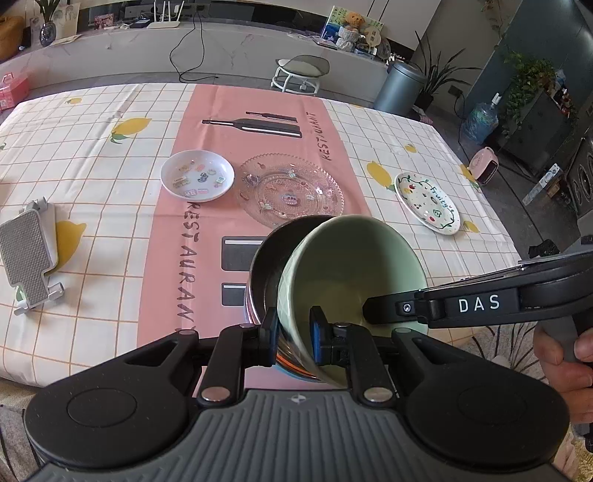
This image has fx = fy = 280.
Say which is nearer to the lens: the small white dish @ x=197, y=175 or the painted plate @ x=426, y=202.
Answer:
The small white dish.
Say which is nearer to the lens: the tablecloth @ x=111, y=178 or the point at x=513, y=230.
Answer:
The tablecloth @ x=111, y=178.
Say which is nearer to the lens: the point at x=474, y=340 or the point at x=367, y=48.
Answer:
The point at x=474, y=340.
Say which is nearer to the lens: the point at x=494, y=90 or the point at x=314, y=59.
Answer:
The point at x=314, y=59.
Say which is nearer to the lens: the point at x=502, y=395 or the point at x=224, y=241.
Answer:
The point at x=502, y=395.
